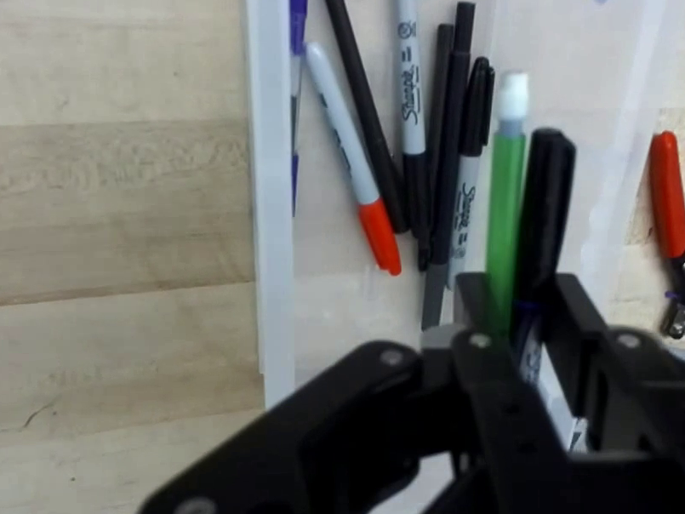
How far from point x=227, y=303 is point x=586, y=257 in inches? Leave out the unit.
8.8
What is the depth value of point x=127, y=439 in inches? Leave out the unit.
15.4
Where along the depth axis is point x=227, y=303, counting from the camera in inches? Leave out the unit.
14.2
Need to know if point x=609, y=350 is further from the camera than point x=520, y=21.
No.
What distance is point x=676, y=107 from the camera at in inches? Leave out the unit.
14.1
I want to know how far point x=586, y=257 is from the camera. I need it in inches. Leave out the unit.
15.2
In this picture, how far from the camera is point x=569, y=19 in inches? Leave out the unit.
12.5
